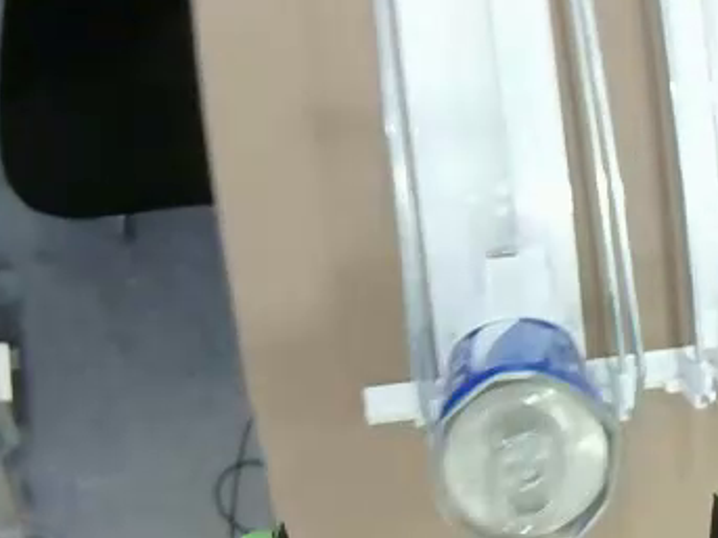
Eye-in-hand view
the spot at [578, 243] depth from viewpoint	0.320 m
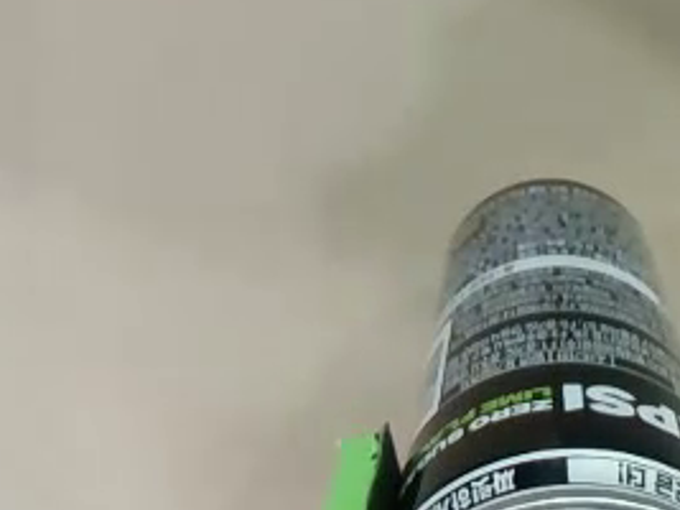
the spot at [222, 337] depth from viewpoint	0.325 m
